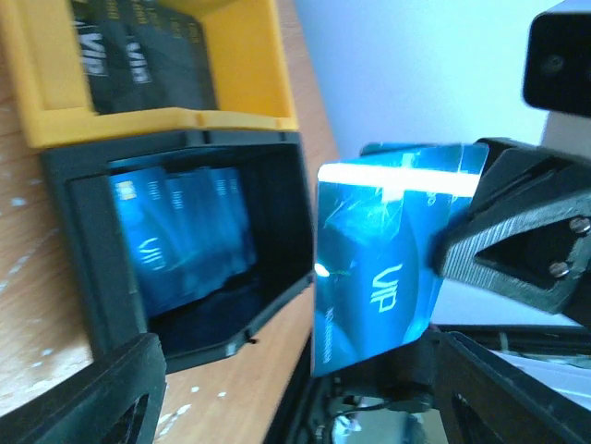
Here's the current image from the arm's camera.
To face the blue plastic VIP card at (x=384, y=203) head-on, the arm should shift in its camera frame up.
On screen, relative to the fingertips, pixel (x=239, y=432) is lower.
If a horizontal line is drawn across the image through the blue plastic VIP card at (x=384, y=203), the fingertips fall below it.
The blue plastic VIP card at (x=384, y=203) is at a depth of 4.7 inches.
